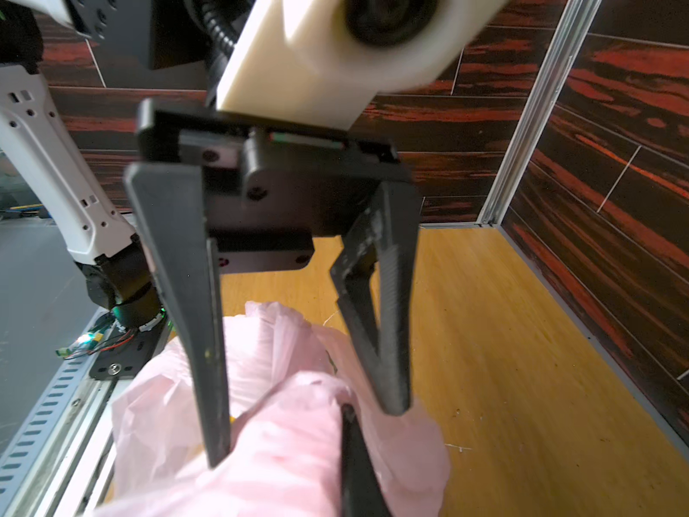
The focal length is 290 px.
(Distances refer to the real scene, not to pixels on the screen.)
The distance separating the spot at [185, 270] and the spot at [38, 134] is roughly thirty-six centimetres.
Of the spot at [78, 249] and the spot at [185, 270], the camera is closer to the spot at [185, 270].
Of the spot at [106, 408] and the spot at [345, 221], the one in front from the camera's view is the spot at [345, 221].
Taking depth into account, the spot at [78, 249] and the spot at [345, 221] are thirty-nine centimetres apart.
